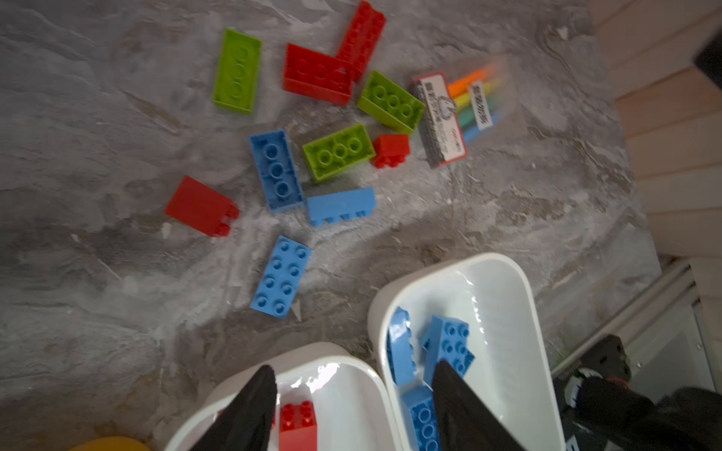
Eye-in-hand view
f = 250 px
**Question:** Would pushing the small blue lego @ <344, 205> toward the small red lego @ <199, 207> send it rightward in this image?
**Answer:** no

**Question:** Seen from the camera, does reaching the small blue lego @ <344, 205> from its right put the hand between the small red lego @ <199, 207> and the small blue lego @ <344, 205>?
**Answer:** no

